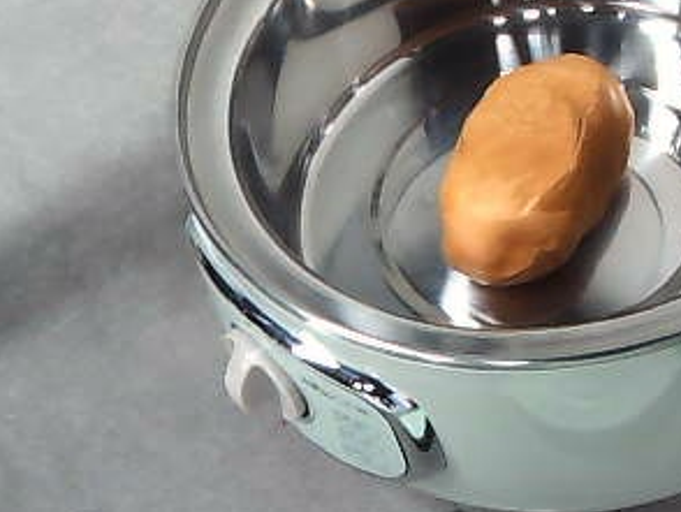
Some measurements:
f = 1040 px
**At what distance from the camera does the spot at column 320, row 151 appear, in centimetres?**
That's 45.1 centimetres.

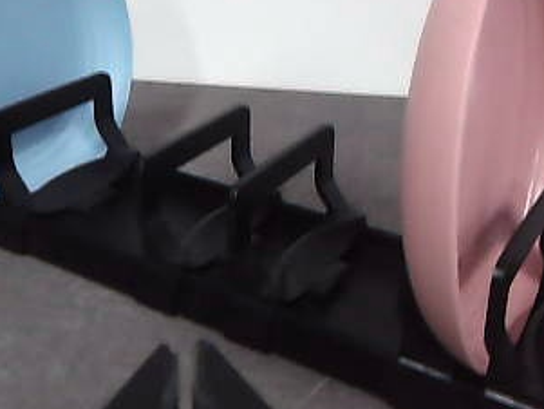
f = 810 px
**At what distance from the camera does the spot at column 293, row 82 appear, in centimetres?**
That's 74.5 centimetres.

